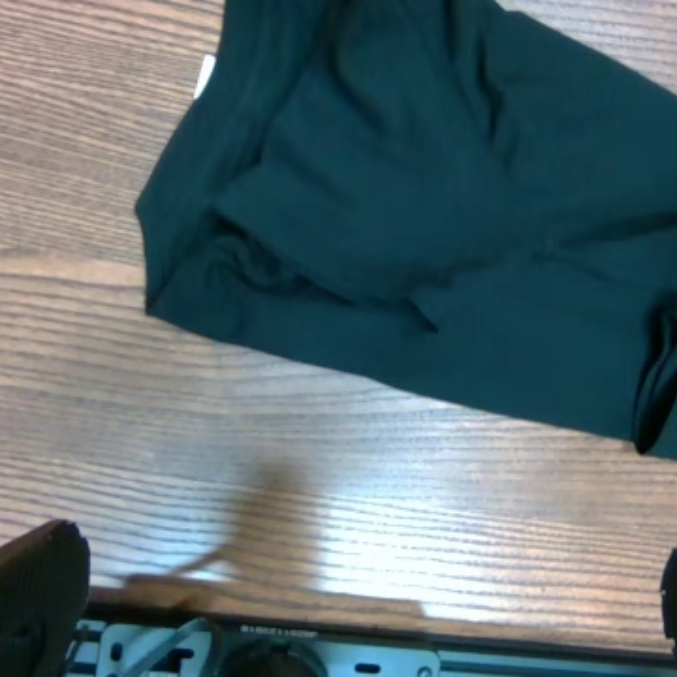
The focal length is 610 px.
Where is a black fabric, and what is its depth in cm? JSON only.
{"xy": [456, 217], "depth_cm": 37.5}
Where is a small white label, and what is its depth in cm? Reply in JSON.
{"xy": [209, 59], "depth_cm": 35.0}
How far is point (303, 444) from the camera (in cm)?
37.8
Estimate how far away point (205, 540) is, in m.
0.375
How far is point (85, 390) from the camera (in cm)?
35.7
